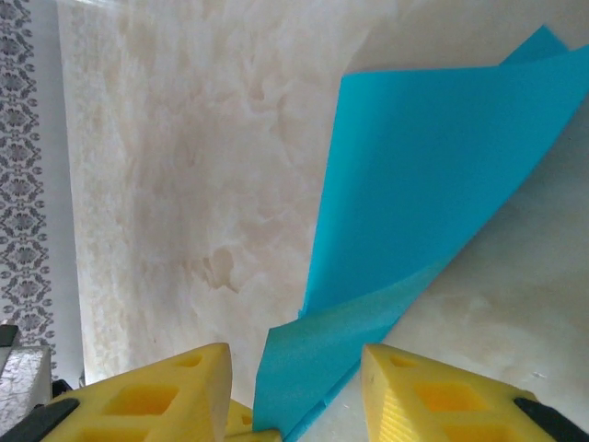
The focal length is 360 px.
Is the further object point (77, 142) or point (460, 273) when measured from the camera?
point (77, 142)

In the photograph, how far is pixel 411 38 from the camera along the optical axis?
119 mm

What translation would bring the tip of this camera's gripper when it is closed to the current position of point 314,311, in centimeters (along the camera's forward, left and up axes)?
(6.3, -0.8, -0.2)

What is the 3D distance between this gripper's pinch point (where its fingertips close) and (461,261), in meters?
0.060

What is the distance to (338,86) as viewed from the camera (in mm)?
145

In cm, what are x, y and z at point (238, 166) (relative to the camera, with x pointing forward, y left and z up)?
(20.6, 3.2, 3.3)

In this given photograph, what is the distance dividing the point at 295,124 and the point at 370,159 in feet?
0.161

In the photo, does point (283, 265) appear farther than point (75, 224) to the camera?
No

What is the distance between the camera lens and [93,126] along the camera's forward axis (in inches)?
18.37

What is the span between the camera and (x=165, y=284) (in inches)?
12.11

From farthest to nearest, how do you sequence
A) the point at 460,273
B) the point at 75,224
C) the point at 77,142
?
the point at 75,224 → the point at 77,142 → the point at 460,273

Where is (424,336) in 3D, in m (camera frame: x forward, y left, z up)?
(0.124, -0.045, -0.038)

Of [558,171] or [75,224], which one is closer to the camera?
[558,171]

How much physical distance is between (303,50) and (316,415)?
16.1cm

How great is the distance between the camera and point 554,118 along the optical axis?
0.294 feet

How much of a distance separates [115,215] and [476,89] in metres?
0.403

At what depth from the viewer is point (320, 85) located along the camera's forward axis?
0.501 ft

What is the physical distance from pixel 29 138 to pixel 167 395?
73.5 centimetres

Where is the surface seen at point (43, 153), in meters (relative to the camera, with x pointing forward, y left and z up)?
(0.641, 0.449, 0.128)

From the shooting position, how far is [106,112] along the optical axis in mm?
412

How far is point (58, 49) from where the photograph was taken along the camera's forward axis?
0.653 m

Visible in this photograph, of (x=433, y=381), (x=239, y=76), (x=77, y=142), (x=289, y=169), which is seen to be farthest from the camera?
(x=77, y=142)

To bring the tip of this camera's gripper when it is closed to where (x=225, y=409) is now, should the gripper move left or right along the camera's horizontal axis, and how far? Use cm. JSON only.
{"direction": "left", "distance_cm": 1.8}

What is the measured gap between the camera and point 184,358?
81 millimetres

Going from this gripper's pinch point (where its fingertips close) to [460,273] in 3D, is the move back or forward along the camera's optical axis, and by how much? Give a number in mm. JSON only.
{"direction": "forward", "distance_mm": 19}

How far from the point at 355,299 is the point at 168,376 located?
86mm
